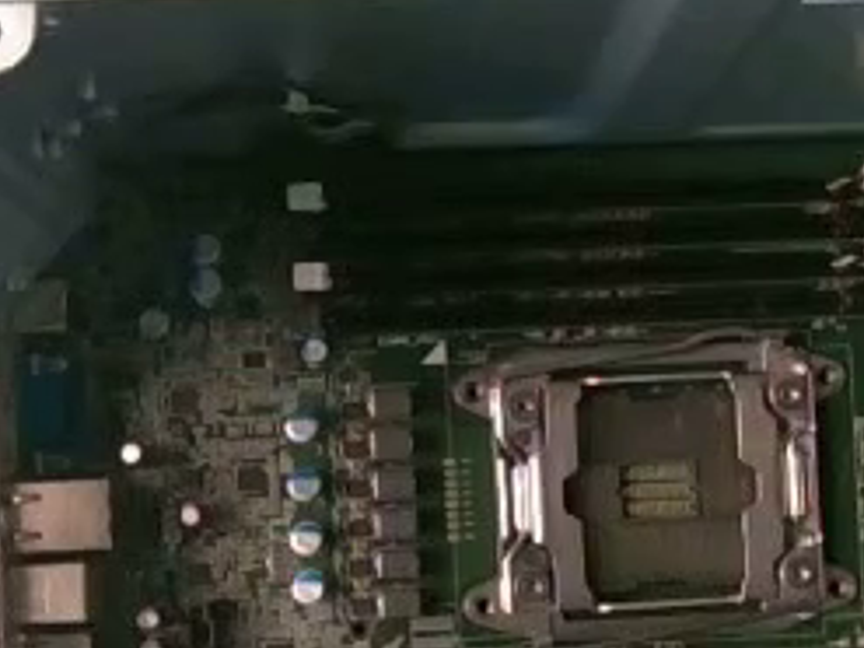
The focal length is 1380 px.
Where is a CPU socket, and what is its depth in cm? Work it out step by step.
Pixel: (655, 467)
Endpoints: (501, 501), (815, 480)
Size in pixels = sqrt((815 - 501)^2 + (501 - 480)^2) = 315 px
Real size: about 8.3 cm
Distance = focal length * real size / size in pixels = 1380 * 8.3 / 315 = 36.4 cm
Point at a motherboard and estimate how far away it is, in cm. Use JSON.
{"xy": [540, 527], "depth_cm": 35.6}
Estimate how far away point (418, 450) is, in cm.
36.3
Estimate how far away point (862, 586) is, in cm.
36.6
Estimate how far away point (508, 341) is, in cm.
36.5
